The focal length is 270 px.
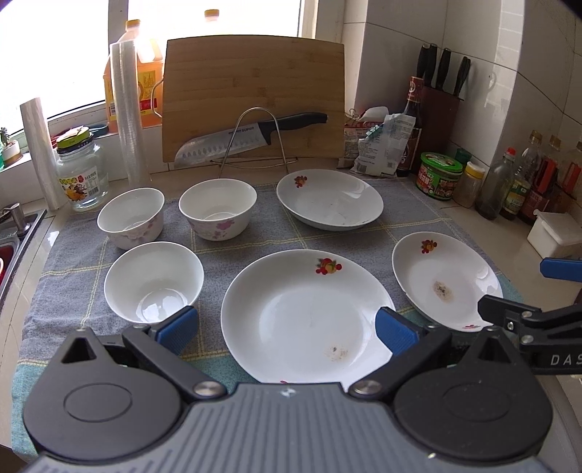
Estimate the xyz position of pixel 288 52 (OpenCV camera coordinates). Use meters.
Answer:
(0.002, -0.369, 0.427)

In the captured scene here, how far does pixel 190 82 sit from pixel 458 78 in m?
0.587

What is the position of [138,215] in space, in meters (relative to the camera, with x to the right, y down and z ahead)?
(-0.232, -0.045, 0.376)

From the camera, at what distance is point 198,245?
37.0 cm

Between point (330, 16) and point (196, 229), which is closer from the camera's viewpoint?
point (196, 229)

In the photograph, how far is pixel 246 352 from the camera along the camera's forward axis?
0.237m

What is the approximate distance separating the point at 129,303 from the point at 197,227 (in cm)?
13.5

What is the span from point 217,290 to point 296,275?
0.097m

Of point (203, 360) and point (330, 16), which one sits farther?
point (330, 16)

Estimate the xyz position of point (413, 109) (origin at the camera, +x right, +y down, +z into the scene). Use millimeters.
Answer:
(281, -301, 505)

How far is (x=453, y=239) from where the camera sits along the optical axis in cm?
37.5

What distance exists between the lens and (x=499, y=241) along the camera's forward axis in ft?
1.455

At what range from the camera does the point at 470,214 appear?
50.7 cm

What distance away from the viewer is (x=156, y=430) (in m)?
0.041

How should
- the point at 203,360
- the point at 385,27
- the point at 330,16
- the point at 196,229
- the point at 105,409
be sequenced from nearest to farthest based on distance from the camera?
the point at 105,409, the point at 203,360, the point at 196,229, the point at 385,27, the point at 330,16

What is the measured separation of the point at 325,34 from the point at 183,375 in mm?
730

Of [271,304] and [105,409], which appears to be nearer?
[105,409]

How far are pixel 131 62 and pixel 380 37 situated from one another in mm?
527

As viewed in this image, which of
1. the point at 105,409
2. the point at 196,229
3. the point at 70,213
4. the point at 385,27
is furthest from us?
the point at 385,27

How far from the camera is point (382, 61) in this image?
0.510 m

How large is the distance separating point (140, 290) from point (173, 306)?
0.044 metres

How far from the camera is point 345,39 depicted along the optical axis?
1.731ft

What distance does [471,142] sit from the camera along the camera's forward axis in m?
0.519
